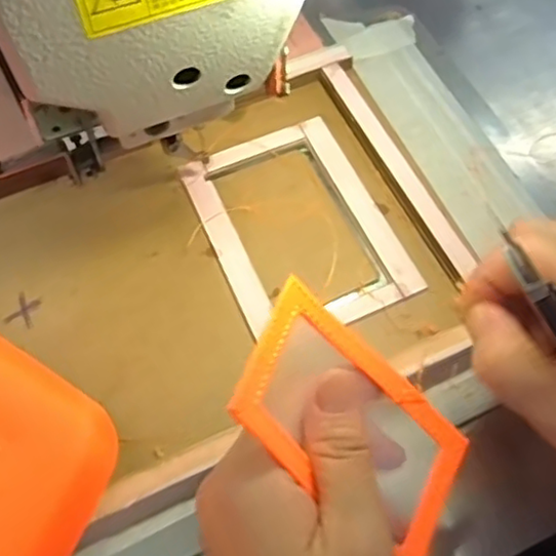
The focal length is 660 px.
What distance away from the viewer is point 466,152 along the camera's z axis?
385mm

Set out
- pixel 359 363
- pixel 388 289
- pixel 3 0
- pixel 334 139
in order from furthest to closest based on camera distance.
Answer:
pixel 334 139
pixel 388 289
pixel 359 363
pixel 3 0

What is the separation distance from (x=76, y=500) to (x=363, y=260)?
17.9 cm

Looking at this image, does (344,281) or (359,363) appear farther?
(344,281)

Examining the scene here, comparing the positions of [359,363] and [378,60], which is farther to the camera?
[378,60]

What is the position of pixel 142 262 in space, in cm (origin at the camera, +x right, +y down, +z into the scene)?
(-7.3, -0.9, 35.6)

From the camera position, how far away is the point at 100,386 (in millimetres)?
327

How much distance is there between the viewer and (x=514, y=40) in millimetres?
425

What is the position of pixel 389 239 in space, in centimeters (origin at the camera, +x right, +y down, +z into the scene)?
(6.0, -2.1, 36.1)

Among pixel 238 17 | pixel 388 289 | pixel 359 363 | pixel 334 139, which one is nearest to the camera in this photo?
pixel 238 17

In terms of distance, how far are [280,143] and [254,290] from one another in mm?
94

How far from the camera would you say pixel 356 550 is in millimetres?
219

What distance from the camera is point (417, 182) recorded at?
14.36 inches

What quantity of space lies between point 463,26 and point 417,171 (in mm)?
127

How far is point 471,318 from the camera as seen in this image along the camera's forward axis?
0.883 feet

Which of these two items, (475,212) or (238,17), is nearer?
(238,17)

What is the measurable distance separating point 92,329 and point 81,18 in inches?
7.14

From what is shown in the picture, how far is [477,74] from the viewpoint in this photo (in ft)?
1.354

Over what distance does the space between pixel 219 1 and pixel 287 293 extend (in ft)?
0.356

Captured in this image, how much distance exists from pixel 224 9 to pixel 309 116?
0.596 ft

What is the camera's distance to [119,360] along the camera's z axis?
33.3 centimetres

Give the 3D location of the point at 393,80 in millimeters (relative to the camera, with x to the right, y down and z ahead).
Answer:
(73, -125, 409)

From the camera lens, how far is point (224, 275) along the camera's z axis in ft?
1.157
